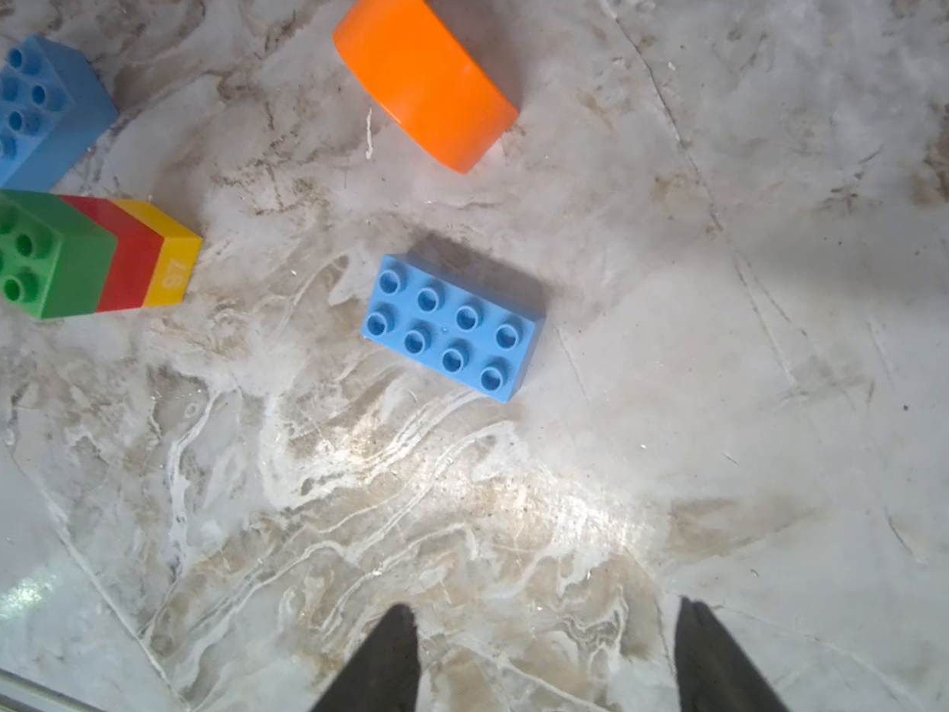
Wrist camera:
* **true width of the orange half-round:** 0.031 m
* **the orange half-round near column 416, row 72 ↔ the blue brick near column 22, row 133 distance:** 0.181 m
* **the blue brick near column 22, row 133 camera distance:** 0.213 m
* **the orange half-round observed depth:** 0.167 m
